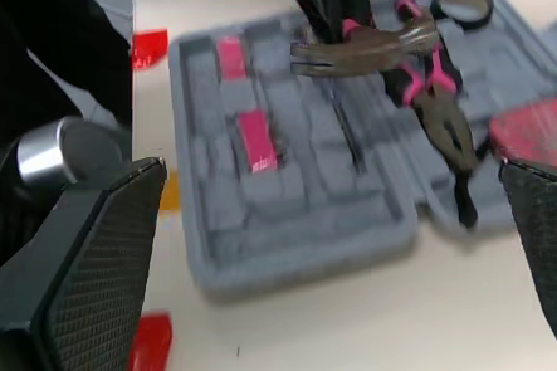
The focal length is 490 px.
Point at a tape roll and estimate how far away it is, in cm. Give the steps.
Location: (463, 5)
Edge pixels: (431, 7), (492, 7)
Size in pixels = 492 - 431 = 61 px
Physical size ≈ 4.4 cm
Distance = focal length × physical size / size in pixels = 490 × 4.4 / 61 = 35.3 cm
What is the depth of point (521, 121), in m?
0.28
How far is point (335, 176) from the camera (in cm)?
27.2
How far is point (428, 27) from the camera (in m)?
0.24
